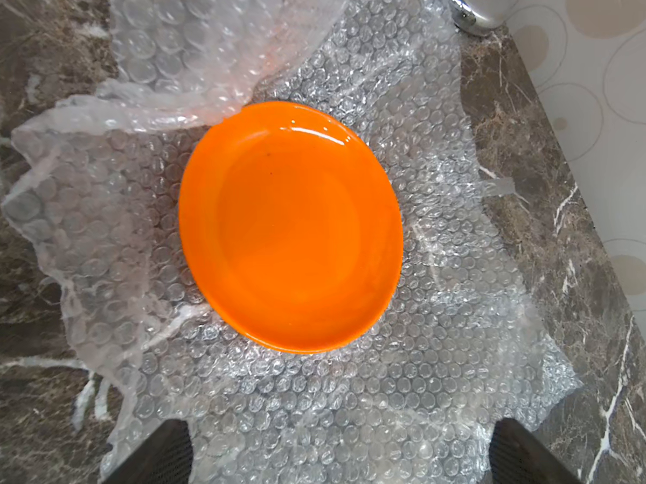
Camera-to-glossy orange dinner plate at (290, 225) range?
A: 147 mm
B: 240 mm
B
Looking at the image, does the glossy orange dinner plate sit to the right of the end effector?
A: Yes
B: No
B
